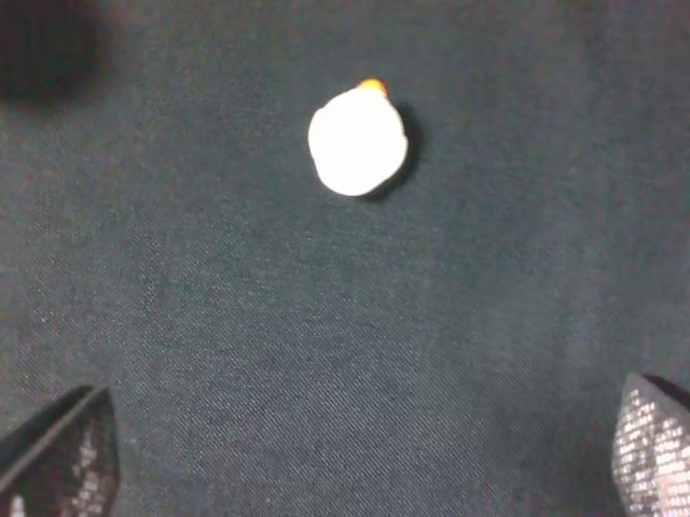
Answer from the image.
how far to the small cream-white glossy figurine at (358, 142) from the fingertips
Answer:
About 8.3 inches
